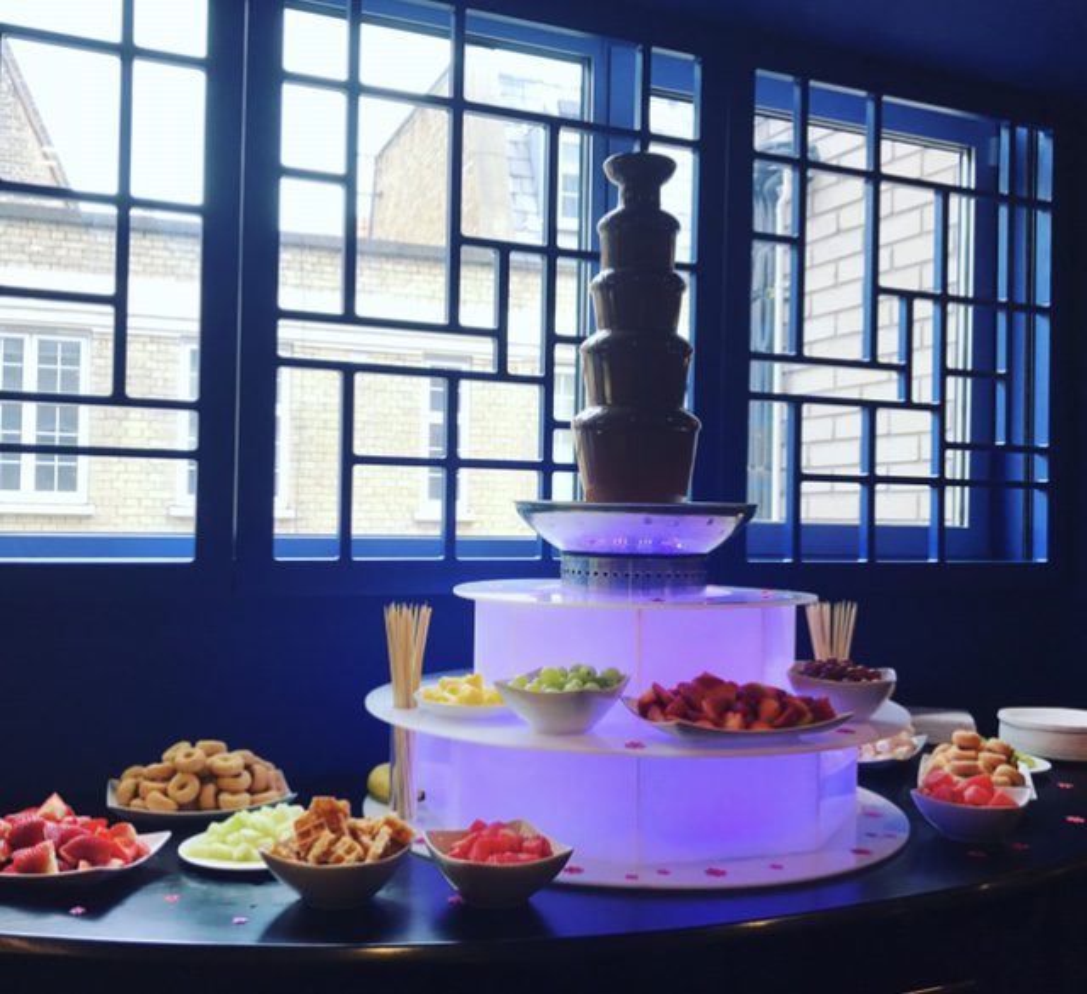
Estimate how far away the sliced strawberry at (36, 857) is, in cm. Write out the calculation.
Edge pixels: (8, 867), (58, 867)
True span ~ 6.7 cm
Span in the image = 58 - 8 = 50 px
Focal length ~ 1170 px
Depth = focal length * true span / span in the image = 1170 * 6.7 / 50 = 156.8 cm
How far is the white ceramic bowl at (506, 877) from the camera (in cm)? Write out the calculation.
Edge pixels: (434, 864), (572, 851)
True span ~ 18.0 cm
Span in the image = sqrt((572 - 434)**2 + (864 - 851)**2) = 139 px
Depth = focal length * true span / span in the image = 1170 * 18.0 / 139 = 151.5 cm
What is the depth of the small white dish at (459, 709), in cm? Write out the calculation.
Edge pixels: (417, 699), (507, 716)
True span ~ 14.5 cm
Span in the image = sqrt((507 - 417)**2 + (716 - 699)**2) = 92 px
Depth = focal length * true span / span in the image = 1170 * 14.5 / 92 = 184.4 cm
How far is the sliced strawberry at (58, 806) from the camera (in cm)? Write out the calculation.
Edge pixels: (49, 796), (69, 817)
True span ~ 4.4 cm
Span in the image = sqrt((69 - 49)**2 + (817 - 796)**2) = 29 px
Depth = focal length * true span / span in the image = 1170 * 4.4 / 29 = 177.5 cm
